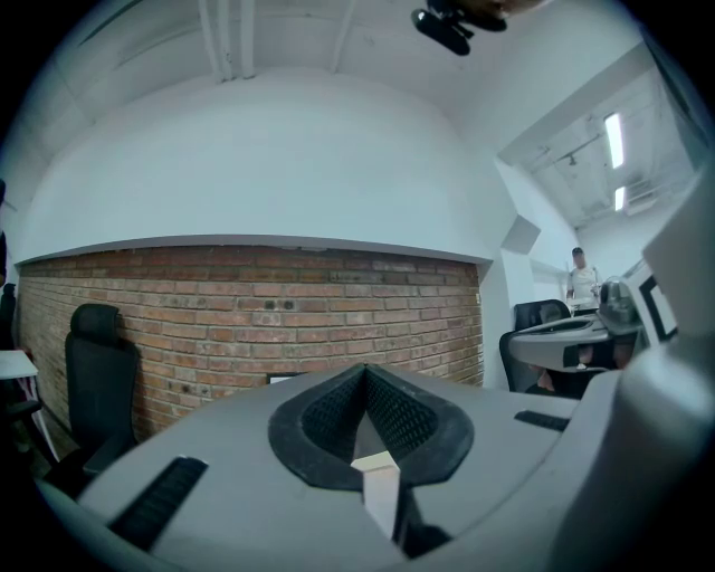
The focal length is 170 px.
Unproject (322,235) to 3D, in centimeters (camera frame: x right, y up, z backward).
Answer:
(-13.2, 16.8, -55.3)

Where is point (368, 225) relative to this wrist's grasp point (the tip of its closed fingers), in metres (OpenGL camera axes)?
(0.018, 0.276, -0.499)

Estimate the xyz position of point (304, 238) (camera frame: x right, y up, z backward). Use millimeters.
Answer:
(-194, 158, -551)

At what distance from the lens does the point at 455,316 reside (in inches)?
32.69

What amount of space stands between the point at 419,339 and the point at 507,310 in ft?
1.730

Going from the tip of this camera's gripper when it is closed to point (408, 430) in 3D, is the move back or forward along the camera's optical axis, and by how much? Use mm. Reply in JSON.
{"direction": "back", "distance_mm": 46}

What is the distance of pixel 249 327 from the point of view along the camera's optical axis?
0.556 metres

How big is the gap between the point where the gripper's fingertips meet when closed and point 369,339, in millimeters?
596

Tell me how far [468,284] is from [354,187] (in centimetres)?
82.0

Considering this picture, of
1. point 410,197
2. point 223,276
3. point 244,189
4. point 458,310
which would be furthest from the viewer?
point 458,310

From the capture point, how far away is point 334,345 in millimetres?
635

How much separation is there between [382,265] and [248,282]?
1.860 ft

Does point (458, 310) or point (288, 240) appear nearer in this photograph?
point (288, 240)

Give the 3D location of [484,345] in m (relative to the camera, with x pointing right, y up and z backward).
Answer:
(0.743, -0.371, -0.853)

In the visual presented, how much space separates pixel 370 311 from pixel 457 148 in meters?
1.341

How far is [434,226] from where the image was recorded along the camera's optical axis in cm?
70.7

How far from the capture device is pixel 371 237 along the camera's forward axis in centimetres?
60.3

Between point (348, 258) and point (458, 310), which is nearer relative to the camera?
point (348, 258)

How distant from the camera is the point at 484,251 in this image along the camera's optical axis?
0.797m

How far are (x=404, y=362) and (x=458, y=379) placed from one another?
0.379 m

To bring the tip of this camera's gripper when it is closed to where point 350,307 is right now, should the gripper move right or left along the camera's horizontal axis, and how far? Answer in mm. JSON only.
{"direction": "left", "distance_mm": 52}

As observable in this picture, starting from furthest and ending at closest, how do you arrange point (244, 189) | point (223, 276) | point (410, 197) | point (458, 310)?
point (458, 310)
point (410, 197)
point (223, 276)
point (244, 189)

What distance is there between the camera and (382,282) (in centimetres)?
74.2

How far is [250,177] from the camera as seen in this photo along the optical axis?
0.512 m

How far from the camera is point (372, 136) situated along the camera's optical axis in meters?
0.719

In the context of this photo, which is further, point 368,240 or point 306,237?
point 368,240

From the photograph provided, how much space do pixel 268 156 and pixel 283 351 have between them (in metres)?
0.785
